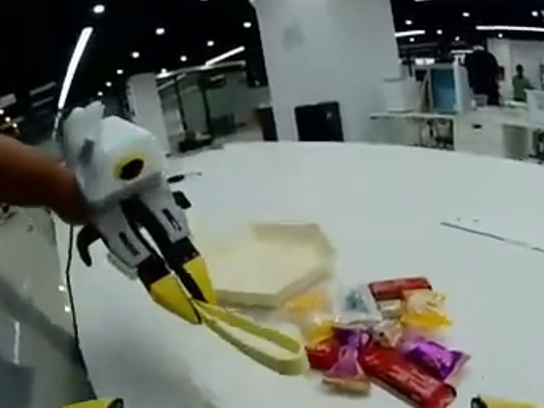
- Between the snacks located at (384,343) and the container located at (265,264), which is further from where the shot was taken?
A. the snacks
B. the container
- B. the container
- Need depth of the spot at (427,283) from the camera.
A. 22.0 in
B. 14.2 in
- B. 14.2 in
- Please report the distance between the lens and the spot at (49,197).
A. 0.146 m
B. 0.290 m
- B. 0.290 m
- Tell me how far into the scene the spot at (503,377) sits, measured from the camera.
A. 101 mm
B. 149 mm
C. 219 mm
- C. 219 mm
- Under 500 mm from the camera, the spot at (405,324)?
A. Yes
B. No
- A. Yes
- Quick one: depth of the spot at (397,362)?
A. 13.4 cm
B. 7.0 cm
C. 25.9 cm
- C. 25.9 cm
